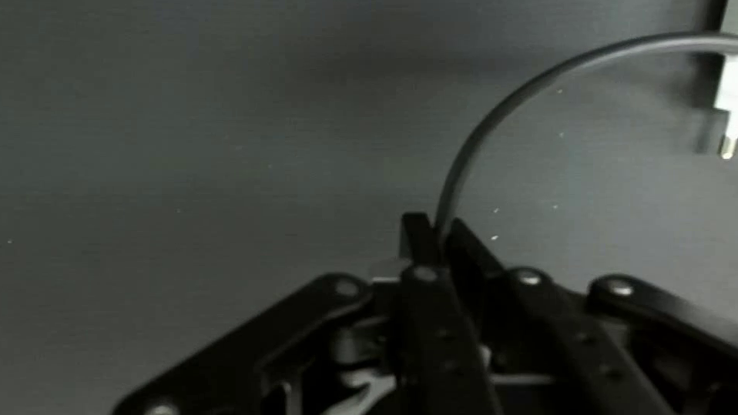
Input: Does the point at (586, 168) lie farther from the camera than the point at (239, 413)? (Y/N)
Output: Y.
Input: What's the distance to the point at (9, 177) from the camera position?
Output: 26.5 cm.
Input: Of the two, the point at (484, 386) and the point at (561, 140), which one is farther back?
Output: The point at (561, 140).
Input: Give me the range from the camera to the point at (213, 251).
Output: 27.4 cm.
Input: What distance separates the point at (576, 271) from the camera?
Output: 26.1 cm.
